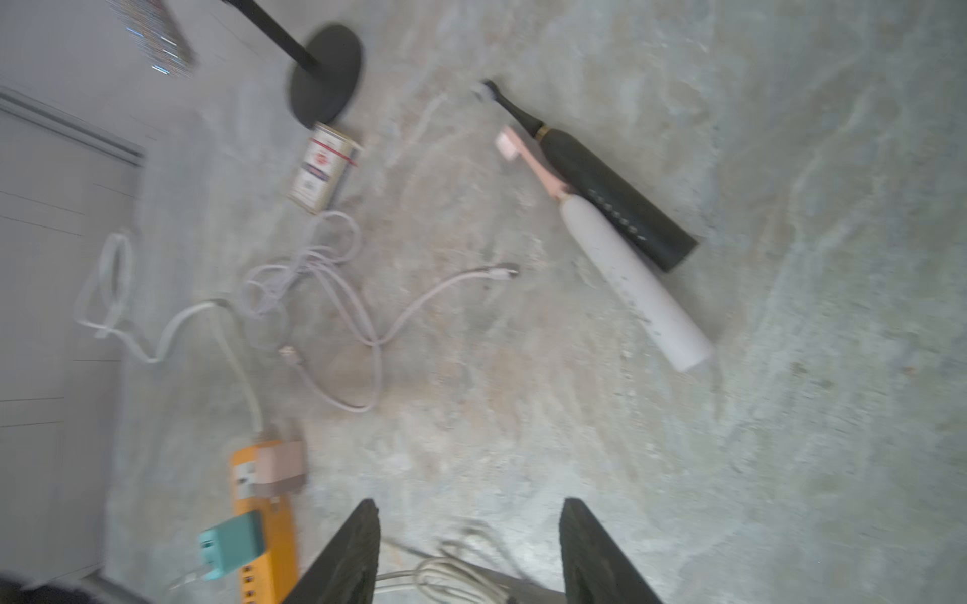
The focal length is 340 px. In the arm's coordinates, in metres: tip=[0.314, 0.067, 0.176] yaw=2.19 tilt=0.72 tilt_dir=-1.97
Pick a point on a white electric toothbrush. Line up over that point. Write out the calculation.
White electric toothbrush: pixel (670, 325)
Spot straight below the gripper: (568, 424)
Gap right in the image ≈ 0.068 m
Gap up in the image ≈ 0.064 m
Image right, in the arm's axes = (cos(yaw), sin(yaw)) = (cos(2.19), sin(2.19)) = (-0.580, 0.814)
Image up, in the arm's axes = (-sin(yaw), cos(yaw)) = (-0.814, -0.580)
Move = gap right × image right + gap up × image up = 0.068 × (-0.580, 0.814) + 0.064 × (-0.814, -0.580) = (-0.092, 0.018) m
New position = tip + move = (0.314, 0.067) + (-0.092, 0.018) = (0.222, 0.085) m
Length of the move = √((-0.092)² + 0.018²) = 0.094 m
Lined up before the move (within 0.02 m)? 0.094 ≥ 0.02, so no
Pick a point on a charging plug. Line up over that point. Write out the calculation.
Charging plug: pixel (233, 542)
Spot straight below the gripper: (568, 424)
Gap right in the image ≈ -0.302 m
Gap up in the image ≈ -0.115 m
Image right, in the arm's axes = (cos(yaw), sin(yaw)) = (cos(2.19), sin(2.19)) = (-0.580, 0.814)
Image up, in the arm's axes = (-sin(yaw), cos(yaw)) = (-0.814, -0.580)
Move = gap right × image right + gap up × image up = -0.302 × (-0.580, 0.814) + (-0.115) × (-0.814, -0.580) = (0.269, -0.179) m
New position = tip + move = (0.314, 0.067) + (0.269, -0.179) = (0.583, -0.112) m
Length of the move = √(0.269² + (-0.179)²) = 0.323 m
Lined up before the move (within 0.02 m)? 0.323 ≥ 0.02, so no
